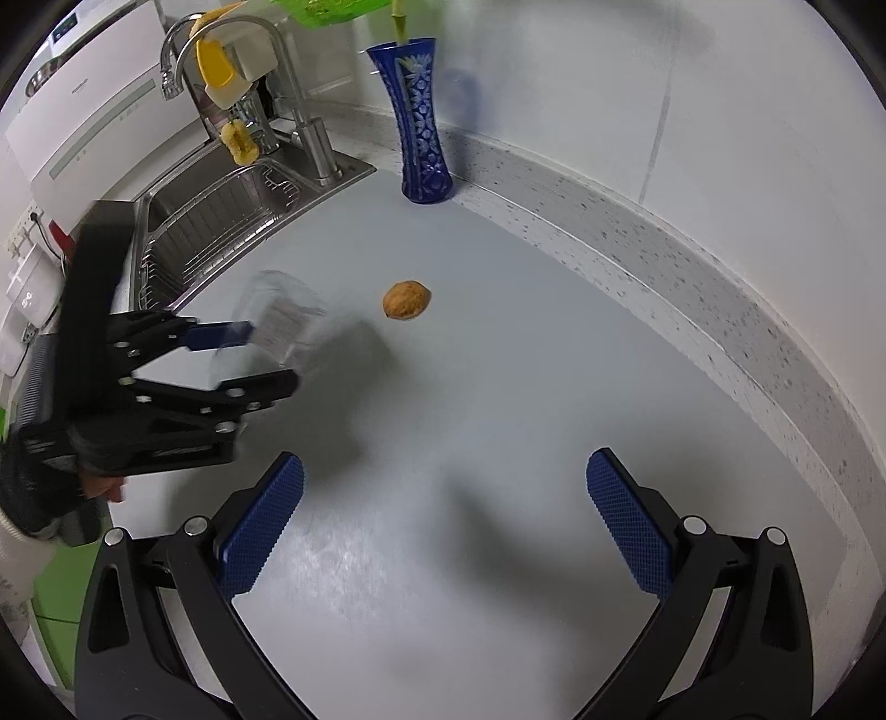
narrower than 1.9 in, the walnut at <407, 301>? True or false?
True
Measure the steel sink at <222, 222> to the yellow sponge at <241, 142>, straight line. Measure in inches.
It's about 7.4 in.
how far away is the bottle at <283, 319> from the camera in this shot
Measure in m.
It's roughly 0.182 m from the lens.
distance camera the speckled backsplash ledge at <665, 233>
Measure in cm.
I'd estimate 20.4 cm.
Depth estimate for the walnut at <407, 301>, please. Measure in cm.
That's 25.5 cm.
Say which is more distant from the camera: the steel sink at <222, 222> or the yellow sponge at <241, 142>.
That would be the steel sink.
